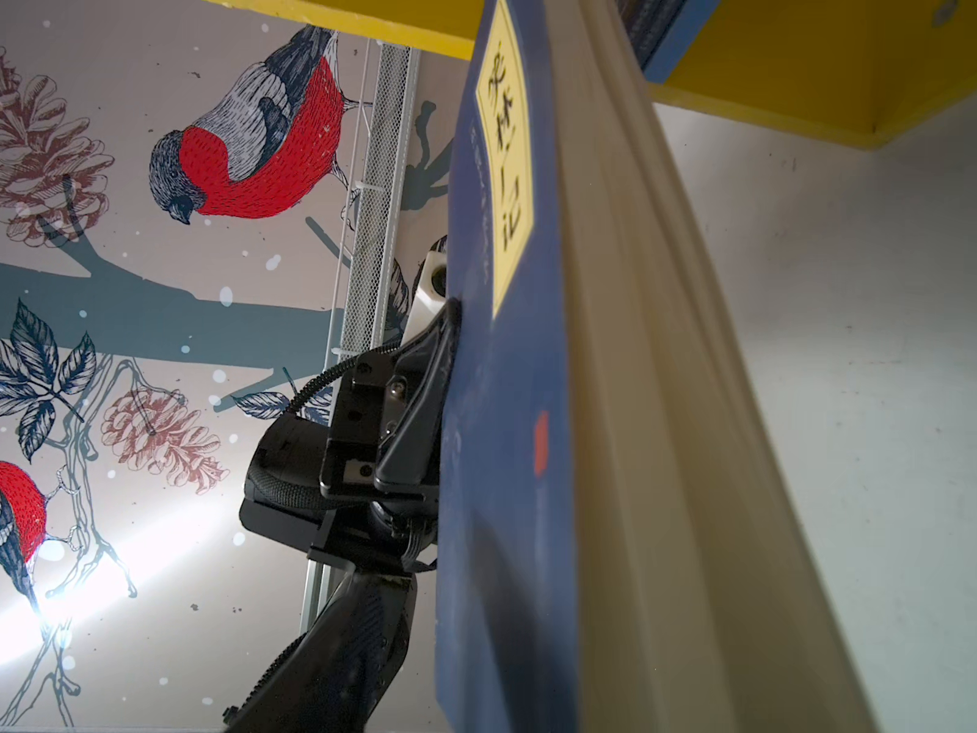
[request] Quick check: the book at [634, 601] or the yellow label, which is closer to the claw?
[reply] book
